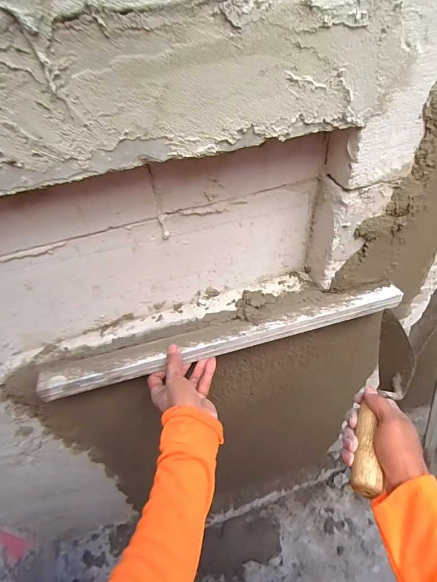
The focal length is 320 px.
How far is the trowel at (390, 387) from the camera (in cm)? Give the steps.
Opposite edges: (401, 324), (359, 495)
Real size ≈ 24.9 cm
Size in the image = √((401 − 359)² + (495 − 324)²) = 176 px
Depth = focal length × real size ÷ size in the image = 320 × 24.9 ÷ 176 = 45.3 cm
